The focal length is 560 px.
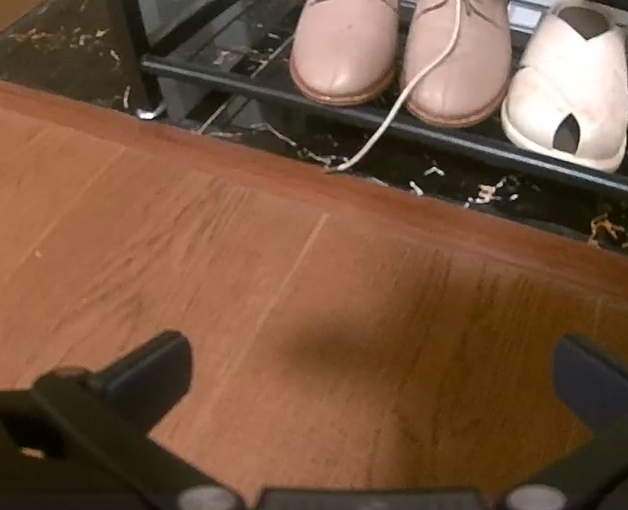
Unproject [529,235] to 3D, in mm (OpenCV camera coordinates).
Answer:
(143, -12, 353)

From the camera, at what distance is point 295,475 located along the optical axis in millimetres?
272

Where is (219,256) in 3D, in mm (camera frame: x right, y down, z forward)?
(-62, 2, 364)

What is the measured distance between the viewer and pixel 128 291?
35.2cm

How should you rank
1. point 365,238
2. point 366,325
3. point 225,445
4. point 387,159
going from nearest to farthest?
point 225,445, point 366,325, point 365,238, point 387,159

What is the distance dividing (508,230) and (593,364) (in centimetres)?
25.9

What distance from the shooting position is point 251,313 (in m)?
0.336

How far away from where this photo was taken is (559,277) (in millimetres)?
330

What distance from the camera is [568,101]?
0.321m

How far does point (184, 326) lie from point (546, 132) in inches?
10.16

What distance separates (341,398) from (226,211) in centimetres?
16.1

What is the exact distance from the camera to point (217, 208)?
391 mm

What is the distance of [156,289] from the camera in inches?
13.85

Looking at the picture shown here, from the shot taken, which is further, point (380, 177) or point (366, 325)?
point (380, 177)

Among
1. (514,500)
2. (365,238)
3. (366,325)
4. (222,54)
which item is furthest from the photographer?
(222,54)

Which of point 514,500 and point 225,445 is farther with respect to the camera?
point 225,445

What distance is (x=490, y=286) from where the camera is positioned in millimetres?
332

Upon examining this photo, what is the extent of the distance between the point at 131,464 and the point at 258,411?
23.3 centimetres

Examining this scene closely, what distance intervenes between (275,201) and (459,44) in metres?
0.169

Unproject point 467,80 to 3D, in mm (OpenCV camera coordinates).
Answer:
(102, -117, 352)

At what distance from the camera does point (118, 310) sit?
13.51 inches

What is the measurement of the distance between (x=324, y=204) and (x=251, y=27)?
0.275 metres
